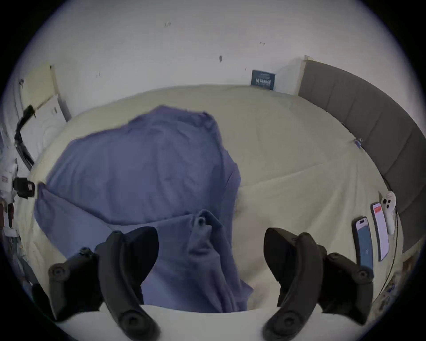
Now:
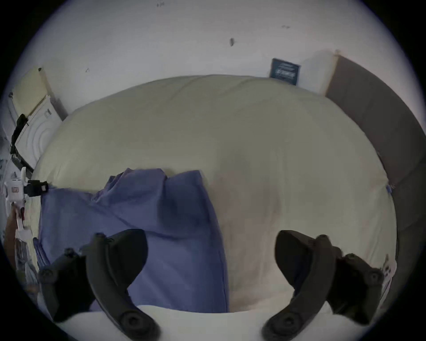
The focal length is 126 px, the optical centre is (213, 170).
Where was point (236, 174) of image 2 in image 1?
[223, 121]
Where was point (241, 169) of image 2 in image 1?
[226, 119]
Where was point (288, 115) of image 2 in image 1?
[259, 101]
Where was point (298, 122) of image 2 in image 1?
[265, 104]
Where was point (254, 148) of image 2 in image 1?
[234, 113]
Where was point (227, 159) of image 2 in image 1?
[218, 116]
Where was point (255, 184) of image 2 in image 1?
[235, 124]
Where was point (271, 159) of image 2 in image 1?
[245, 116]
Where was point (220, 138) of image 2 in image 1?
[213, 110]
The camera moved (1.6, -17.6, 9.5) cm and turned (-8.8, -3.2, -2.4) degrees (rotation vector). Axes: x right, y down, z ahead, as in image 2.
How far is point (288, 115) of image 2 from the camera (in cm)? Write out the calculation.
In image 1: (259, 101)
Lens distortion: too large to triangulate
Depth by eye ≈ 26.7 cm
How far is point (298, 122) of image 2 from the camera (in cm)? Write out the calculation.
In image 1: (265, 104)
Lens distortion: too large to triangulate
Depth by eye ≈ 25.3 cm
